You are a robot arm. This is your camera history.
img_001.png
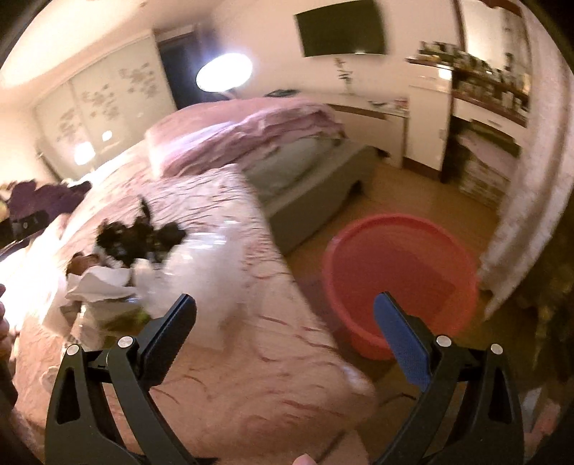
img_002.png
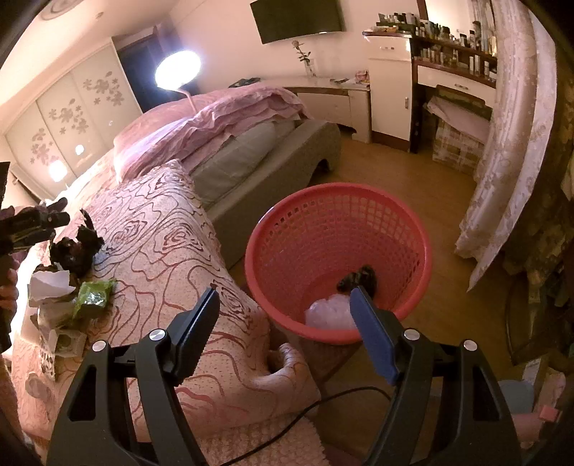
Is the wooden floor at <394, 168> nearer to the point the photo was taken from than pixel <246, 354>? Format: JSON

{"value": false}

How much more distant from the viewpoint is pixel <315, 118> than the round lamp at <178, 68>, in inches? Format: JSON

{"value_in": 33.1}

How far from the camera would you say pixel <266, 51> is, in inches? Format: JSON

{"value_in": 67.3}

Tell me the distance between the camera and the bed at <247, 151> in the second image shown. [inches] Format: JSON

{"value_in": 33.0}

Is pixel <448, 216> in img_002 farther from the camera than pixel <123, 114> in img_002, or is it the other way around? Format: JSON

{"value": "pixel <123, 114> in img_002"}

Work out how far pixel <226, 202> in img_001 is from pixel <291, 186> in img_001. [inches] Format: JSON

{"value_in": 24.5}

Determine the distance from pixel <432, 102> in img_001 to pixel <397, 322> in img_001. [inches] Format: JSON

{"value_in": 54.6}

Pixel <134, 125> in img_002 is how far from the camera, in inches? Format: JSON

{"value_in": 52.6}

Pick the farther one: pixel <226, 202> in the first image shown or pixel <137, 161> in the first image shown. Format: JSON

{"value": "pixel <137, 161> in the first image shown"}

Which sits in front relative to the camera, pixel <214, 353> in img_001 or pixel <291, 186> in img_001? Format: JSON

{"value": "pixel <214, 353> in img_001"}

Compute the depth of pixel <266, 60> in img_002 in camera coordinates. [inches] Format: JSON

{"value_in": 70.7}

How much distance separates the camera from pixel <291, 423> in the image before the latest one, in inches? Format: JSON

{"value_in": 4.5}

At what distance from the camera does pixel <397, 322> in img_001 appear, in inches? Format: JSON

{"value_in": 3.2}

